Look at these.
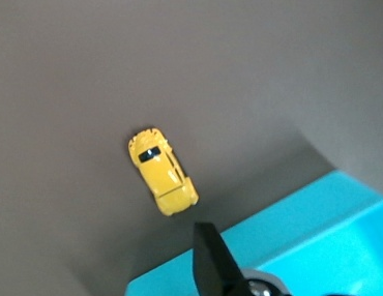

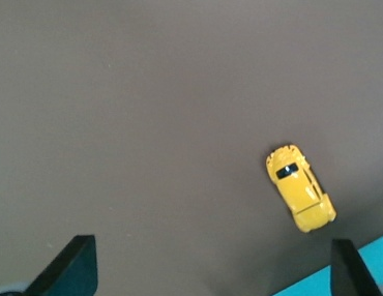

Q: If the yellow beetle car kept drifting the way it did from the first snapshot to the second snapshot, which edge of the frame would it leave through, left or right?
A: right
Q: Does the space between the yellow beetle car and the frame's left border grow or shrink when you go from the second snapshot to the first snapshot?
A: shrink
